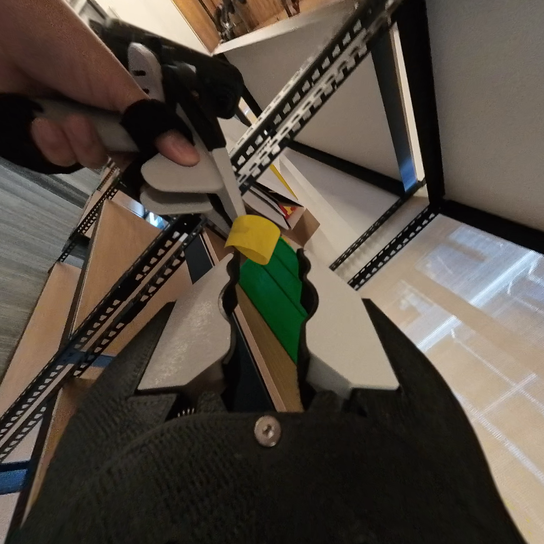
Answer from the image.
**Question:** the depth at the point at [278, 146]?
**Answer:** 472 mm

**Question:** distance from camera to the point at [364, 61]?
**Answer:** 616 mm

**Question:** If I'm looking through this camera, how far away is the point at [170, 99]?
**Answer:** 159 mm

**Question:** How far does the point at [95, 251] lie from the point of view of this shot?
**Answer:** 1009 mm

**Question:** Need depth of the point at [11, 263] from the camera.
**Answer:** 1406 mm

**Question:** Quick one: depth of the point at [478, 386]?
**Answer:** 563 mm

